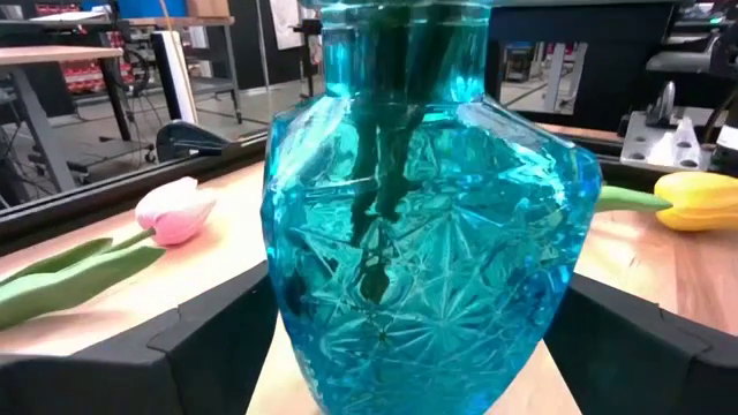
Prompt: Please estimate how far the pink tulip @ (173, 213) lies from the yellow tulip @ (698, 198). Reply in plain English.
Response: Measured point to point, the pink tulip @ (173, 213) and the yellow tulip @ (698, 198) are 29.8 cm apart.

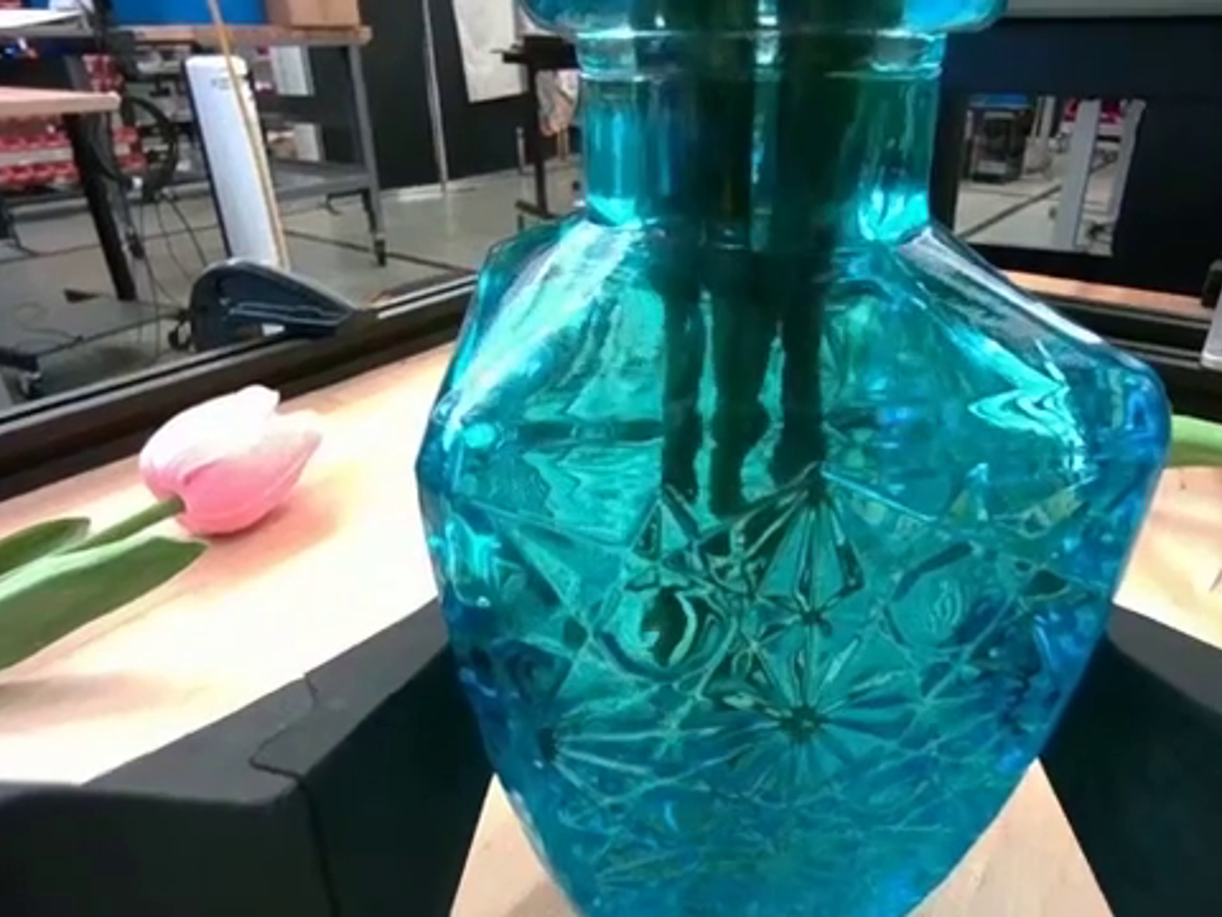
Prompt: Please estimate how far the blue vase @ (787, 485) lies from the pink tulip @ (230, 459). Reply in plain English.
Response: Measured point to point, the blue vase and the pink tulip are 19.1 cm apart.

